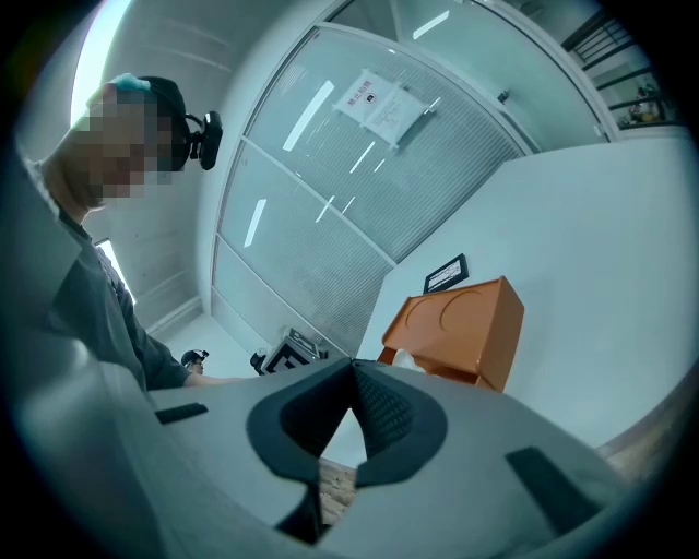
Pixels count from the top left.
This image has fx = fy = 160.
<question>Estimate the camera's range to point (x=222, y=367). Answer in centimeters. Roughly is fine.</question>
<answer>245cm</answer>
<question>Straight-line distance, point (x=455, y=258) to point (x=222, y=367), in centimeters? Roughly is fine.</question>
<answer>386cm</answer>
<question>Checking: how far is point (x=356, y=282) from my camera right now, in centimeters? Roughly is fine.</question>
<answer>126cm</answer>
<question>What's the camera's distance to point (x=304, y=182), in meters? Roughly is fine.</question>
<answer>1.03m</answer>
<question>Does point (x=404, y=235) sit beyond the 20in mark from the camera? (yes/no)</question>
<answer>Yes</answer>
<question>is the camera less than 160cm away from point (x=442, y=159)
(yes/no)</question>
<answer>Yes</answer>
